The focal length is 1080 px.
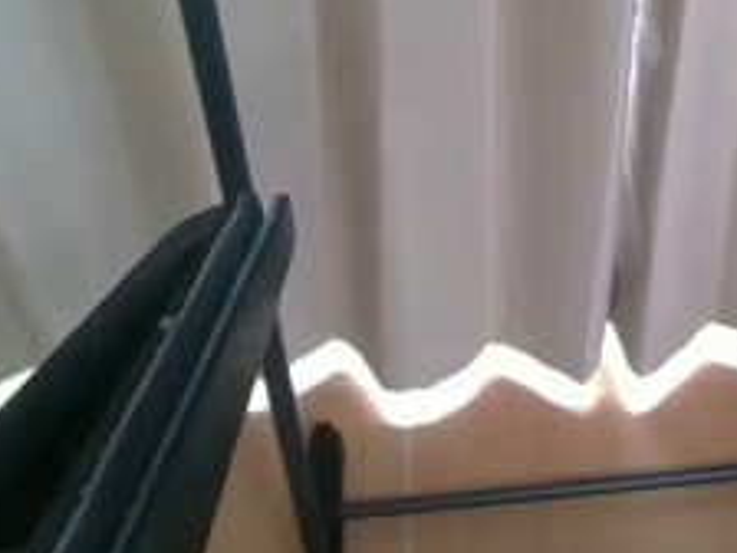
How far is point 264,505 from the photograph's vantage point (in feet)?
4.135

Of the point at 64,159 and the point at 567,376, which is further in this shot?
the point at 567,376

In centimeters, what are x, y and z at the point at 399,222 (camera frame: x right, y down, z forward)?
(3.7, -5.7, 113.5)

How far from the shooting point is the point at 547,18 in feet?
3.278

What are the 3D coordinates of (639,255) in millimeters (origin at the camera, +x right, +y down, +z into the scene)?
(300, -24, 1160)

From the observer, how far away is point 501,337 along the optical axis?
1.341m

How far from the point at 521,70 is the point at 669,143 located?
0.539 ft

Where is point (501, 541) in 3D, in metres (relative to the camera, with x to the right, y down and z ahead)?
(0.149, 0.292, 1.187)

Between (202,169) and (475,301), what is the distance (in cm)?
35.0

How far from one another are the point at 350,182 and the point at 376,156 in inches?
2.57

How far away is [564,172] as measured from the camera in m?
1.111

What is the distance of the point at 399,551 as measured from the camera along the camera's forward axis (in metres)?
1.194

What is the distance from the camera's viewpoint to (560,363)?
131.3 cm

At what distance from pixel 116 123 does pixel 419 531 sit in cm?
53.2

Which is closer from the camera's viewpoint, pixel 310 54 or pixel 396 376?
pixel 310 54

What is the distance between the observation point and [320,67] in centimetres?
105.1

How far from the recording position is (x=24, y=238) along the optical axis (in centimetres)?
118.1

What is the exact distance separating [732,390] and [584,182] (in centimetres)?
38.7

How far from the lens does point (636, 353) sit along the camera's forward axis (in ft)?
4.158

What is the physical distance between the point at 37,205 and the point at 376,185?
13.40 inches

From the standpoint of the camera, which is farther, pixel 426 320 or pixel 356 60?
pixel 426 320
